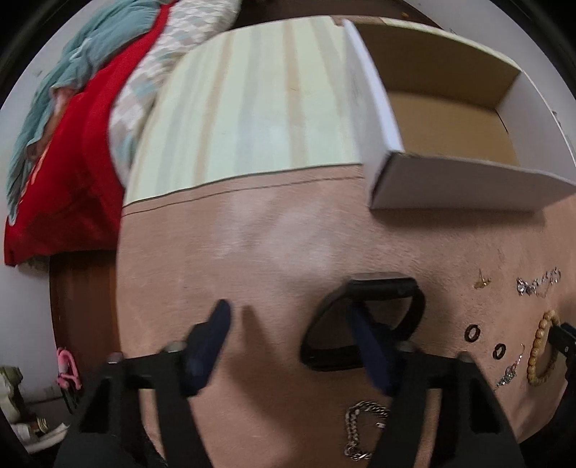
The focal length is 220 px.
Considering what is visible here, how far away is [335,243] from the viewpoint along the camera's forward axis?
0.14m

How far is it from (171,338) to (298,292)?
4.41 inches

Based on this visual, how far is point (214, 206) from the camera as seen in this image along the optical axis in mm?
159

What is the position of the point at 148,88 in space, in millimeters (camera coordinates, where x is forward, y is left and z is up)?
(195, 191, 210)

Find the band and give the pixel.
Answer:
[332,359]

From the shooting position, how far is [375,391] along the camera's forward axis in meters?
0.12

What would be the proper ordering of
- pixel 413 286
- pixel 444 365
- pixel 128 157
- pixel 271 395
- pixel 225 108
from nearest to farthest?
1. pixel 444 365
2. pixel 413 286
3. pixel 271 395
4. pixel 225 108
5. pixel 128 157

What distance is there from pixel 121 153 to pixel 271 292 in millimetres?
245

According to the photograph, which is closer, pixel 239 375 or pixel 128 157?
pixel 239 375

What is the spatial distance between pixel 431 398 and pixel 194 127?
0.31 m

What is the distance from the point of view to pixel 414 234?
12.9 cm

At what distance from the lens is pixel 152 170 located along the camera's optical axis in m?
0.18

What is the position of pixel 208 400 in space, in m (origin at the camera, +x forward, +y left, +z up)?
(0.135, 0.065, -0.125)

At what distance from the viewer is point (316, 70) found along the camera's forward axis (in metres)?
0.17

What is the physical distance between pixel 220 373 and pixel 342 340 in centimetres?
9.2

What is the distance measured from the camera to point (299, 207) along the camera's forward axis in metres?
0.15

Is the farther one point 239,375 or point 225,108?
point 225,108

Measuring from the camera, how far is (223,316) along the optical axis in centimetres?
10.5
